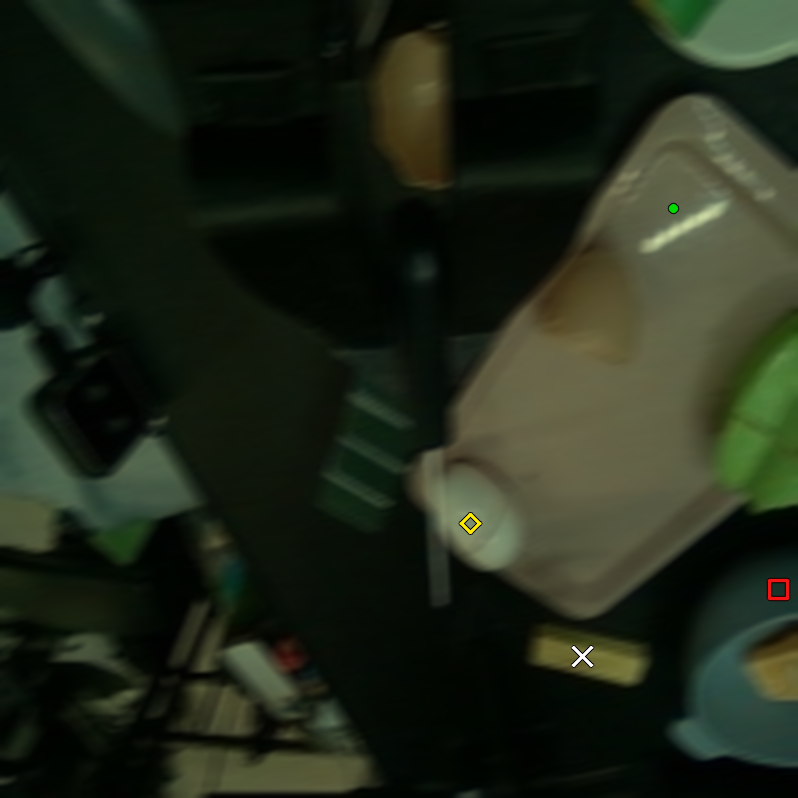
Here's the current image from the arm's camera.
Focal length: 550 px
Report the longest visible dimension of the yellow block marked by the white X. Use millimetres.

85

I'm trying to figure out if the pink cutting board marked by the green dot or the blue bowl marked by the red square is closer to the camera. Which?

pink cutting board

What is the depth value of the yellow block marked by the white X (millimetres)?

448

